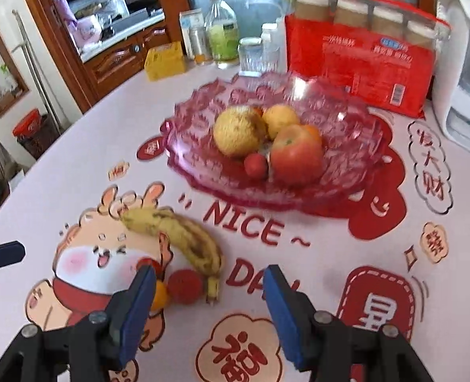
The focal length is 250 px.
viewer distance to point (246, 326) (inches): 7.7
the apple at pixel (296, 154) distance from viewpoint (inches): 9.8
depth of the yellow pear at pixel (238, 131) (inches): 11.0
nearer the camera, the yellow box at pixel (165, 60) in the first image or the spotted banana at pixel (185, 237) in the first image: spotted banana
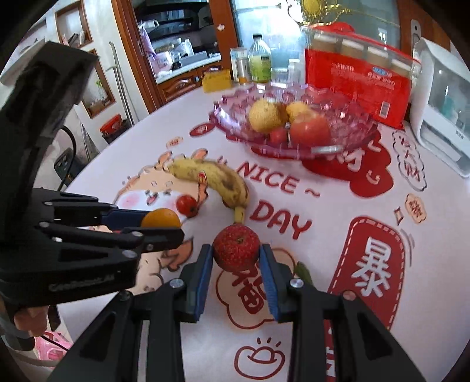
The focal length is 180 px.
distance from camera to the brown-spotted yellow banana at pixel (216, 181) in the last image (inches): 8.4
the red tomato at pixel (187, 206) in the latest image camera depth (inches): 8.2
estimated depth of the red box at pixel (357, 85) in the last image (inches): 10.7
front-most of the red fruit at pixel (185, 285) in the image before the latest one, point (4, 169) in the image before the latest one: red fruit at pixel (185, 285) in the image before the latest one
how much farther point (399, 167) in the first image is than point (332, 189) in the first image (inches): 2.4
